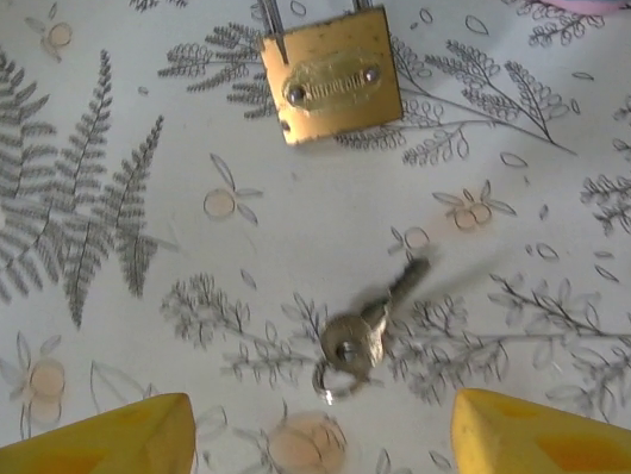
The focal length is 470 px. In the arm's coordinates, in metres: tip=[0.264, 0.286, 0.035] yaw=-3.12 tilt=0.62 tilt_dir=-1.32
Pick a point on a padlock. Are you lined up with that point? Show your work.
Padlock: pixel (331, 72)
Going straight down, the gripper lands at: (336, 398)
Error right in the picture ≈ 0.004 m
Error up in the picture ≈ 0.074 m
Picture right, in the arm's axes = (cos(yaw), sin(yaw)) = (cos(-3.12), sin(-3.12)) = (-1.000, -0.022)
Picture up, in the arm's axes = (-sin(yaw), cos(yaw)) = (0.022, -1.000)
Move = error right × picture right + error up × picture up = 0.004 × (-1.000, -0.022) + 0.074 × (0.022, -1.000) = (-0.002, -0.074) m
Target = tip + move = (0.264, 0.286) + (-0.002, -0.074) = (0.262, 0.212) m
Distance to move = √((-0.002)² + (-0.074)²) = 0.074 m
Lined up (within 0.02 m)? 0.074 ≥ 0.02, so no
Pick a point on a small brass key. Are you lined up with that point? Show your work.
Small brass key: pixel (353, 337)
Going straight down, the gripper lands at: (336, 398)
Error right in the picture ≈ 0.005 m
Error up in the picture ≈ 0.014 m
Picture right, in the arm's axes = (cos(yaw), sin(yaw)) = (cos(-3.12), sin(-3.12)) = (-1.000, -0.022)
Picture up, in the arm's axes = (-sin(yaw), cos(yaw)) = (0.022, -1.000)
Move = error right × picture right + error up × picture up = 0.005 × (-1.000, -0.022) + 0.014 × (0.022, -1.000) = (-0.005, -0.014) m
Target = tip + move = (0.264, 0.286) + (-0.005, -0.014) = (0.259, 0.272) m
Distance to move = √((-0.005)² + (-0.014)²) = 0.015 m
Lined up (within 0.02 m)? 0.015 < 0.02, so yes
